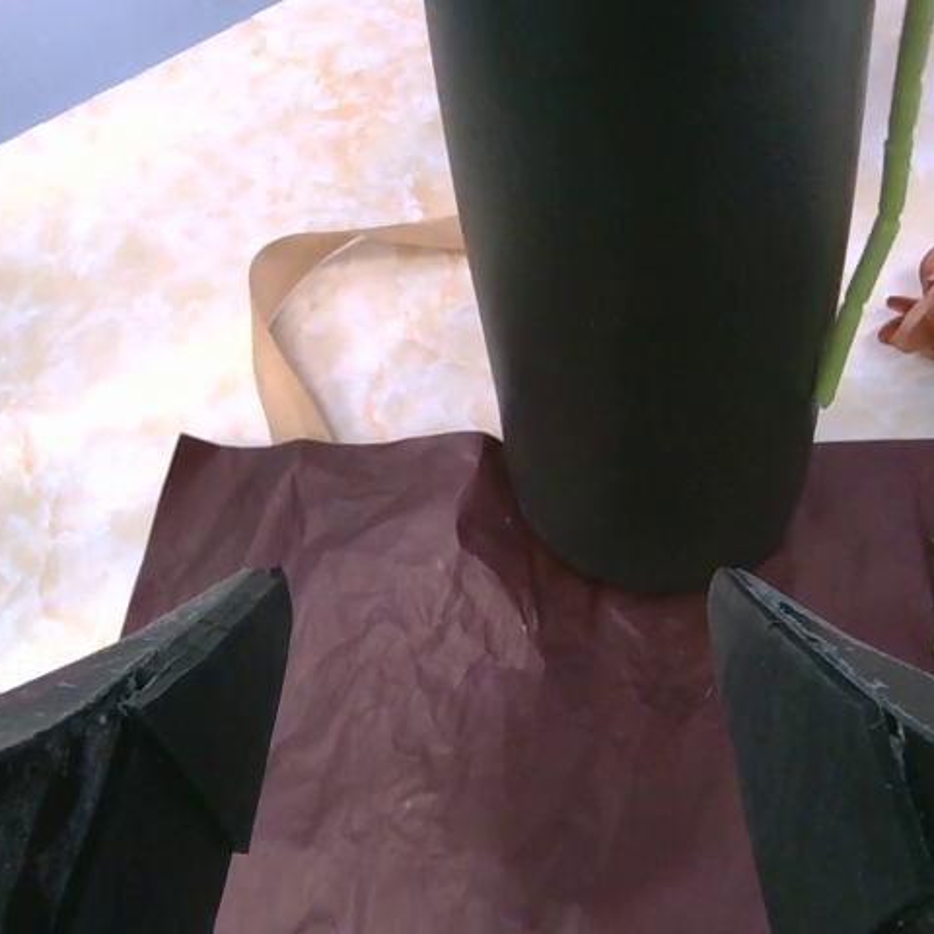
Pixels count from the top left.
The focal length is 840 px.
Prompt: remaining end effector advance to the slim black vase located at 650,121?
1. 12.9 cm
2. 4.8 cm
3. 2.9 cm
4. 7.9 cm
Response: 2

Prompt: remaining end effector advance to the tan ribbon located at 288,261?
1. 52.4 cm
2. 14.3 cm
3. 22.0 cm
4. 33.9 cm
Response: 3

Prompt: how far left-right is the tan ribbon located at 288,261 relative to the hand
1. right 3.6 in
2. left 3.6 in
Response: 2

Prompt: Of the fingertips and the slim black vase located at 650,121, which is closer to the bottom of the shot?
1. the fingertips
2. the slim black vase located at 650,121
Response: 1

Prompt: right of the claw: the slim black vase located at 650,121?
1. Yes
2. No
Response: 1

